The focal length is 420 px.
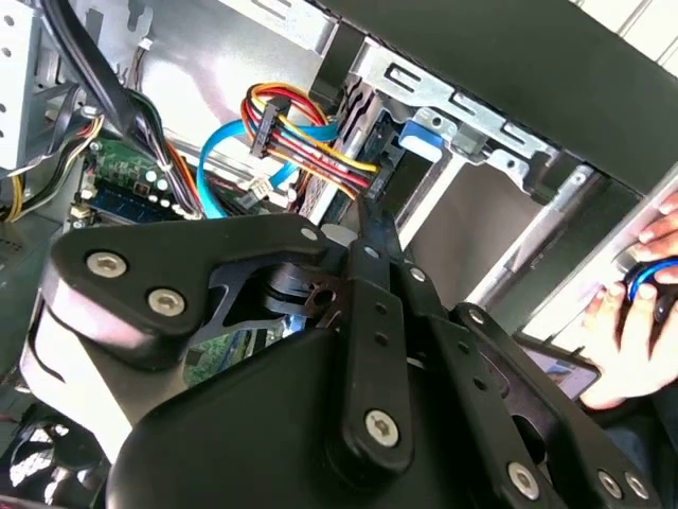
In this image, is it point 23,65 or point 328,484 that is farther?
point 23,65

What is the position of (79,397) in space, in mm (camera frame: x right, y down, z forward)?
(-43, 24, 70)

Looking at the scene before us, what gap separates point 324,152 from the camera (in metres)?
0.164

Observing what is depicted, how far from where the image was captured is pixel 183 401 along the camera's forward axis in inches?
2.44

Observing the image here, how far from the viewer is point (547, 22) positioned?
126mm

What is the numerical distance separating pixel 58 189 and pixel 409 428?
34.2 centimetres

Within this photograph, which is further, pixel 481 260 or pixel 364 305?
pixel 481 260

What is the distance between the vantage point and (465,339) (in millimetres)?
97

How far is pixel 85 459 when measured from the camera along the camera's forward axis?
1.079 ft

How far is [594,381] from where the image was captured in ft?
1.497

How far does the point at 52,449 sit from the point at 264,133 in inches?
13.15

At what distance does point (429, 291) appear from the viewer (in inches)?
4.73

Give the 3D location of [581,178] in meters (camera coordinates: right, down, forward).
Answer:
(0.093, -0.028, 0.159)

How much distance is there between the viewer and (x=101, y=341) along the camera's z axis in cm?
6.7

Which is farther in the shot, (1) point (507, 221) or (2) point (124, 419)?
(1) point (507, 221)

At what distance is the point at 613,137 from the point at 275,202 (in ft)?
0.657

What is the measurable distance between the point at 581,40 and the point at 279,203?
0.656 feet

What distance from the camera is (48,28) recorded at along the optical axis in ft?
0.536

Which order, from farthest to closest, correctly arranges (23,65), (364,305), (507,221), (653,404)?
(653,404), (507,221), (23,65), (364,305)

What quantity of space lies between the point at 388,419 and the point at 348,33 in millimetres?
114

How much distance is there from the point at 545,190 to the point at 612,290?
28.2cm

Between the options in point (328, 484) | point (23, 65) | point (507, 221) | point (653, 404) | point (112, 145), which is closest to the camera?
point (328, 484)

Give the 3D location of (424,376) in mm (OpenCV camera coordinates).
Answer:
(19, 27, 91)
